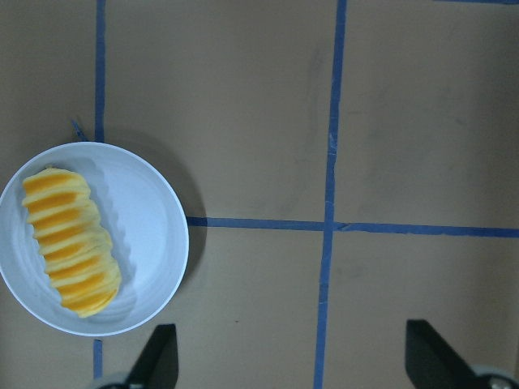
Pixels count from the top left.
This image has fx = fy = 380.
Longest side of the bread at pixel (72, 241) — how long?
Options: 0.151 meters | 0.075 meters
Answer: 0.151 meters
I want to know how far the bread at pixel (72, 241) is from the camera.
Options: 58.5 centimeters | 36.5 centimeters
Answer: 36.5 centimeters
